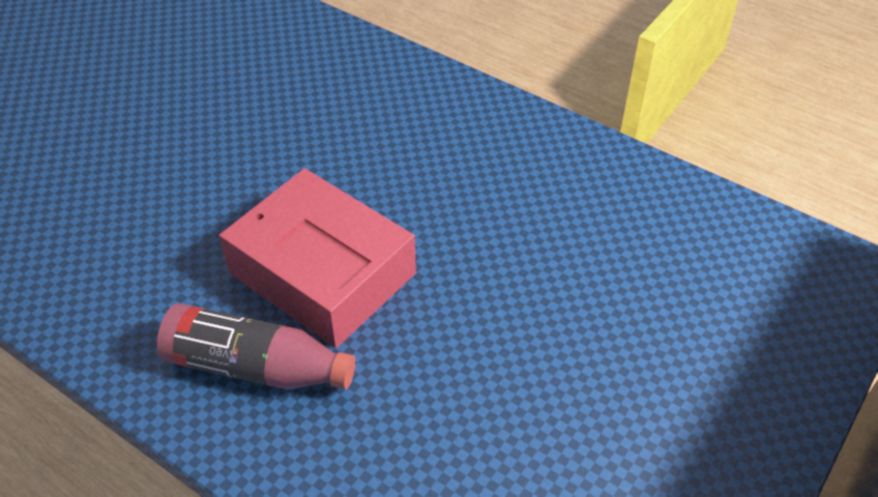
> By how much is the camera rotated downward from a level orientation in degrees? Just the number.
49
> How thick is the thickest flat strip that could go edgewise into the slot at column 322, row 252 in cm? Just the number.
4.3
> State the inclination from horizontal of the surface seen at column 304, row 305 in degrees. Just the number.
90
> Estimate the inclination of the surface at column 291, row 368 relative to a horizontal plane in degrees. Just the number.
53
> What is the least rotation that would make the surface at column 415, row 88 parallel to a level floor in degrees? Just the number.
0
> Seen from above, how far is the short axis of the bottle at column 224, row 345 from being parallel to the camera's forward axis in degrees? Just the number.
15
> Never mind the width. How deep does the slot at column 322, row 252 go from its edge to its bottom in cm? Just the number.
0.4
